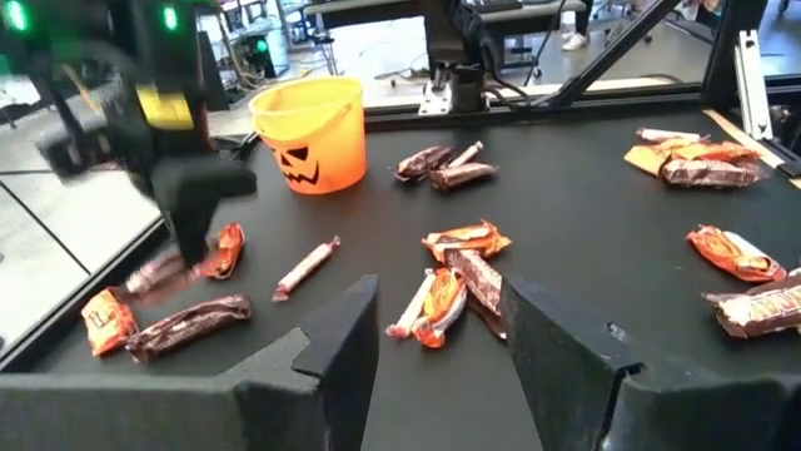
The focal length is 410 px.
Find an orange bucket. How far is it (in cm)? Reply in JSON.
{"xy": [307, 112], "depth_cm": 45.6}
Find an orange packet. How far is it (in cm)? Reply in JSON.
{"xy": [479, 238], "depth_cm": 38.0}
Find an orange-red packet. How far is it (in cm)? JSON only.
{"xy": [724, 248], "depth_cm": 33.4}
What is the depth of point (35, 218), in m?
2.543
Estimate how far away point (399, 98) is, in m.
0.798
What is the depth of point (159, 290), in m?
0.342
